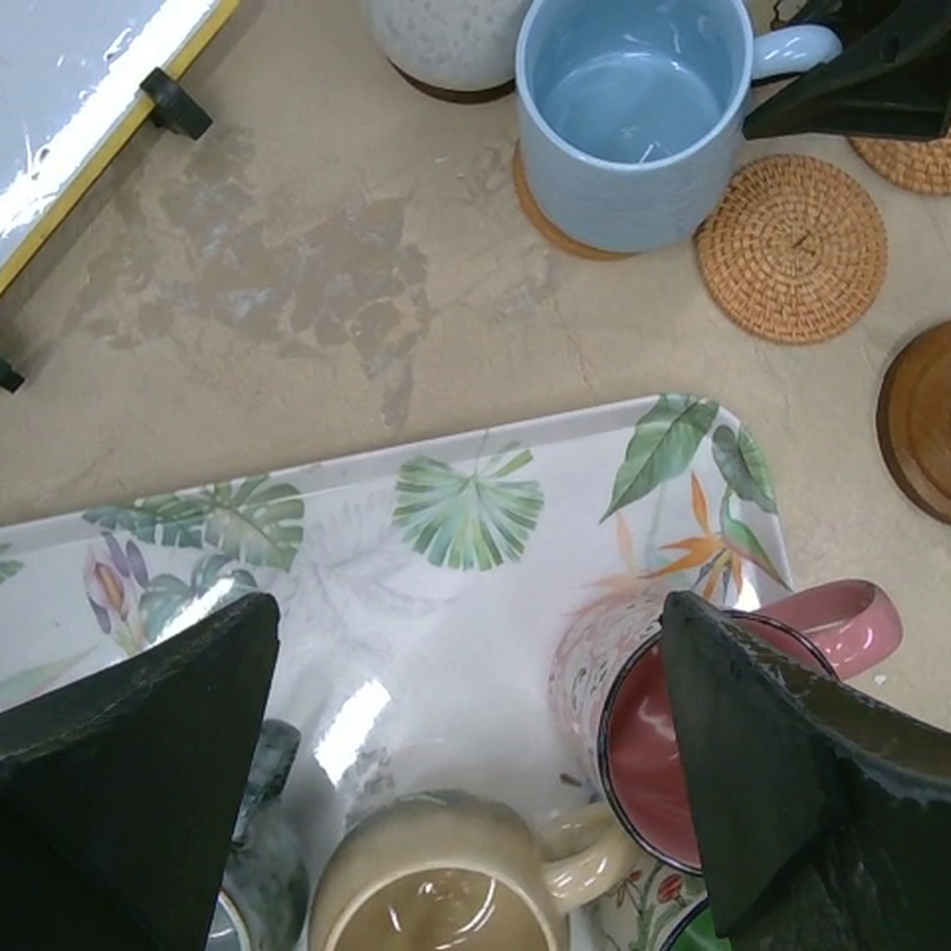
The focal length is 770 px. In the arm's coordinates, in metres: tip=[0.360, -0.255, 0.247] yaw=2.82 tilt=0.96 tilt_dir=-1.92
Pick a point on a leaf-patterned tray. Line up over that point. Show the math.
Leaf-patterned tray: pixel (428, 569)
Going straight down, the gripper lands at: (470, 593)
Error right in the picture ≈ -0.020 m
Error up in the picture ≈ 0.011 m
Picture right, in the arm's axes = (cos(yaw), sin(yaw)) = (cos(2.82), sin(2.82)) = (-0.949, 0.316)
Picture up, in the arm's axes = (-sin(yaw), cos(yaw)) = (-0.316, -0.949)
Move = error right * picture right + error up * picture up = -0.020 * (-0.949, 0.316) + 0.011 * (-0.316, -0.949) = (0.016, -0.017) m
Target = tip + move = (0.360, -0.255) + (0.016, -0.017) = (0.376, -0.272) m
Distance to move = sqrt(0.016^2 + (-0.017)^2) = 0.023 m
Lined up before moving (within 0.02 m)? 0.023 >= 0.02, so no
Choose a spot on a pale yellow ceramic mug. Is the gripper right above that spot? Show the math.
Pale yellow ceramic mug: pixel (389, 892)
Going straight down, the gripper lands at: (470, 593)
Error right in the picture ≈ -0.029 m
Error up in the picture ≈ -0.108 m
Picture right, in the arm's axes = (cos(yaw), sin(yaw)) = (cos(2.82), sin(2.82)) = (-0.949, 0.316)
Picture up, in the arm's axes = (-sin(yaw), cos(yaw)) = (-0.316, -0.949)
Move = error right * picture right + error up * picture up = -0.029 * (-0.949, 0.316) + (-0.108) * (-0.316, -0.949) = (0.062, 0.093) m
Target = tip + move = (0.360, -0.255) + (0.062, 0.093) = (0.422, -0.162) m
Distance to move = sqrt(0.062^2 + 0.093^2) = 0.112 m
Lined up (within 0.02 m)? 0.112 >= 0.02, so no
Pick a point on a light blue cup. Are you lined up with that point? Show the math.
Light blue cup: pixel (631, 84)
Going straight down, the gripper lands at: (470, 593)
Error right in the picture ≈ 0.075 m
Error up in the picture ≈ 0.238 m
Picture right, in the arm's axes = (cos(yaw), sin(yaw)) = (cos(2.82), sin(2.82)) = (-0.949, 0.316)
Picture up, in the arm's axes = (-sin(yaw), cos(yaw)) = (-0.316, -0.949)
Move = error right * picture right + error up * picture up = 0.075 * (-0.949, 0.316) + 0.238 * (-0.316, -0.949) = (-0.146, -0.202) m
Target = tip + move = (0.360, -0.255) + (-0.146, -0.202) = (0.214, -0.457) m
Distance to move = sqrt((-0.146)^2 + (-0.202)^2) = 0.249 m
Lined up (within 0.02 m)? 0.249 >= 0.02, so no
